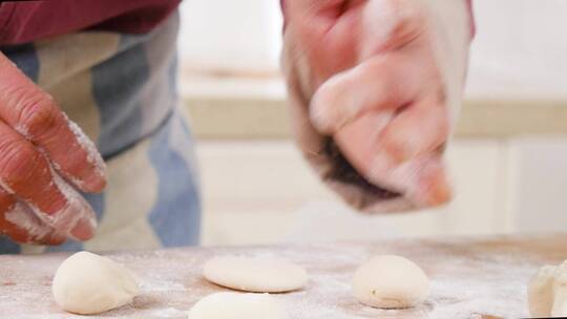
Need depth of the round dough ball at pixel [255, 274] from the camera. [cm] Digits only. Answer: 83
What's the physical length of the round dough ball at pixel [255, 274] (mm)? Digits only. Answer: 65
